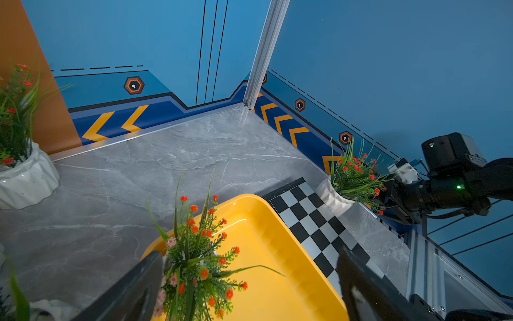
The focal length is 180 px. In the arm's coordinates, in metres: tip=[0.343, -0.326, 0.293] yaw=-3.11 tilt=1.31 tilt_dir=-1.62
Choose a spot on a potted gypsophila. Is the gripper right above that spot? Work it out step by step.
Potted gypsophila: pixel (198, 288)
Where the gripper would land: (213, 308)
Offset right in the picture: about -0.016 m
Offset up in the picture: about 0.015 m
Picture right, in the arm's axes = (cos(yaw), sin(yaw)) = (cos(-3.11), sin(-3.11)) = (-1.000, -0.032)
Picture up, in the arm's axes = (-sin(yaw), cos(yaw)) = (0.032, -1.000)
Move = offset right * picture right + offset up * picture up = -0.016 * (-1.000, -0.032) + 0.015 * (0.032, -1.000) = (0.016, -0.014) m
Target = tip + move = (0.343, -0.326) + (0.016, -0.014) = (0.359, -0.340) m
Length of the move = sqrt(0.016^2 + (-0.014)^2) = 0.021 m
Lined up (within 0.02 m)? 0.021 >= 0.02, so no
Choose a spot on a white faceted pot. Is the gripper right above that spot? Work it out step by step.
White faceted pot: pixel (339, 204)
Where the gripper would land: (213, 308)
Offset right in the picture: about 0.304 m
Offset up in the picture: about 0.227 m
Picture right, in the arm's axes = (cos(yaw), sin(yaw)) = (cos(-3.11), sin(-3.11)) = (-1.000, -0.032)
Picture up, in the arm's axes = (-sin(yaw), cos(yaw)) = (0.032, -1.000)
Move = offset right * picture right + offset up * picture up = 0.304 * (-1.000, -0.032) + 0.227 * (0.032, -1.000) = (-0.297, -0.237) m
Target = tip + move = (0.343, -0.326) + (-0.297, -0.237) = (0.046, -0.563) m
Length of the move = sqrt((-0.297)^2 + (-0.237)^2) = 0.380 m
Lined up (within 0.02 m)? 0.380 >= 0.02, so no
